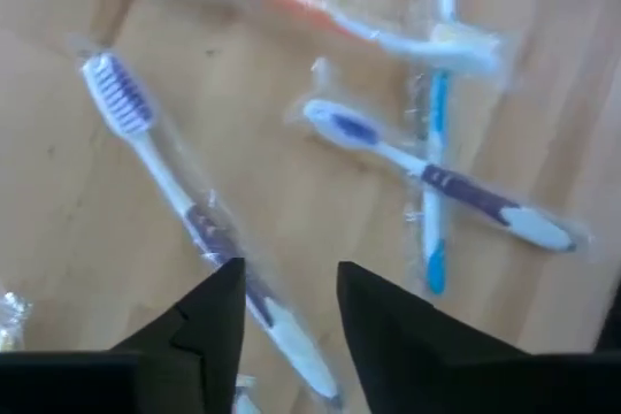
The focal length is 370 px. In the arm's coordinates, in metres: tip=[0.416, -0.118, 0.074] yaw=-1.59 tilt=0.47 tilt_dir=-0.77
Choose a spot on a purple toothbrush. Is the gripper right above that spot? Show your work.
Purple toothbrush: pixel (196, 219)
Spot straight below the gripper: (240, 252)
Gap right in the picture ≈ -0.019 m
Gap up in the picture ≈ 0.016 m
Picture right, in the arm's axes = (cos(yaw), sin(yaw)) = (cos(-1.59), sin(-1.59)) = (-0.019, -1.000)
Picture up, in the arm's axes = (-sin(yaw), cos(yaw)) = (1.000, -0.019)
Move = gap right × picture right + gap up × picture up = -0.019 × (-0.019, -1.000) + 0.016 × (1.000, -0.019) = (0.016, 0.019) m
Goal = tip + move = (0.416, -0.118) + (0.016, 0.019) = (0.432, -0.099) m
Distance to move = √(0.016² + 0.019²) = 0.025 m
Lined up (within 0.02 m)? 0.025 ≥ 0.02, so no
